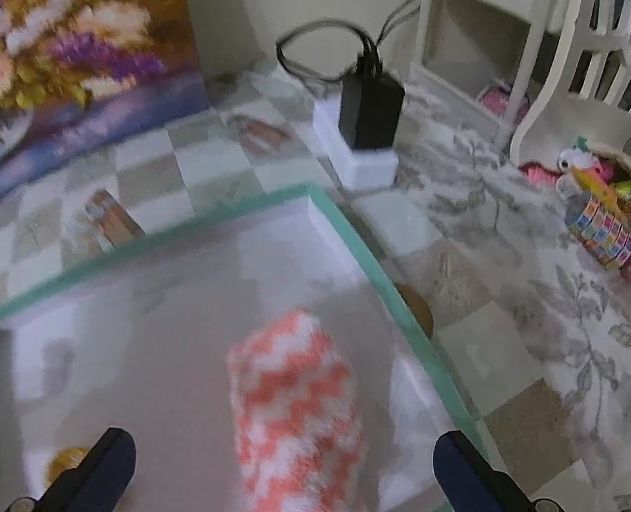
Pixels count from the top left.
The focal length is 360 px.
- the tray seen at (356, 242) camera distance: 24.1 centimeters
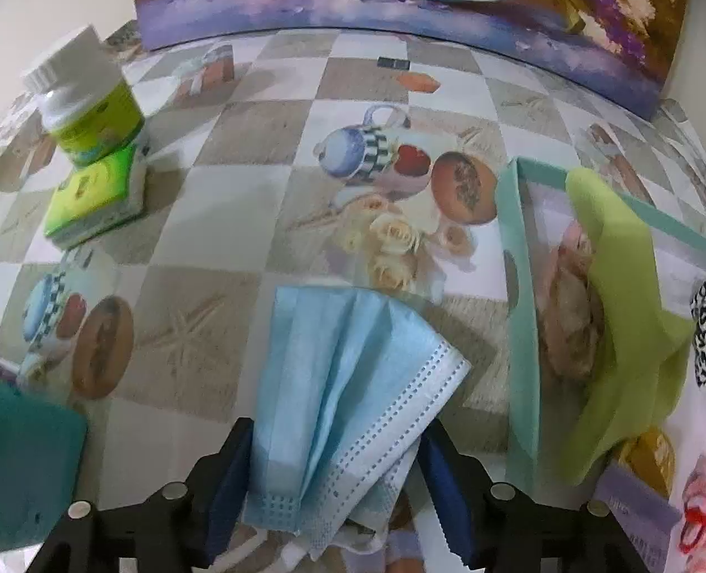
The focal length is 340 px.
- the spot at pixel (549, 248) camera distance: 15.2 centimeters
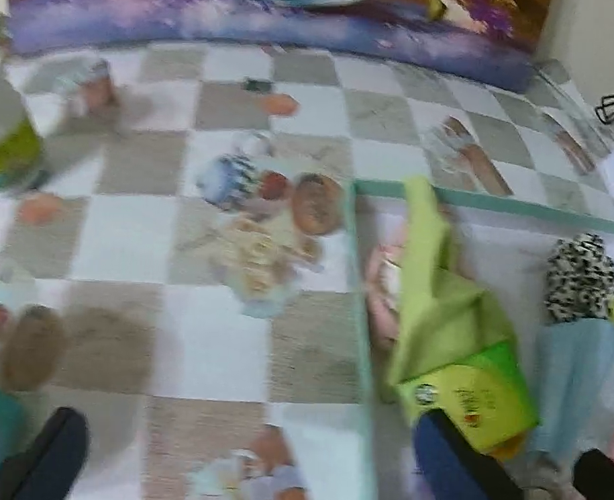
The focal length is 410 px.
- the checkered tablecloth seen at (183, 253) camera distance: 24.1 centimeters
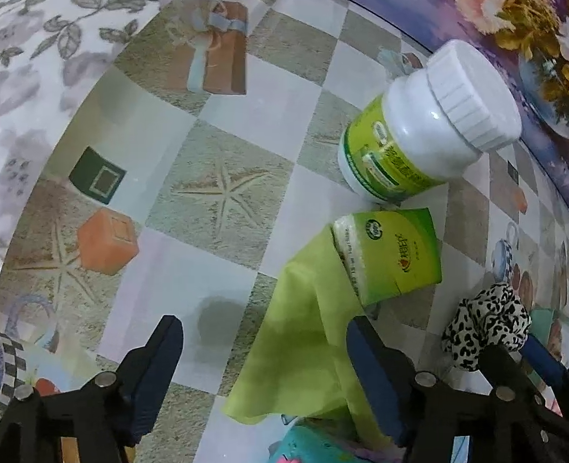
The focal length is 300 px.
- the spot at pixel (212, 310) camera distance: 13.7 centimeters
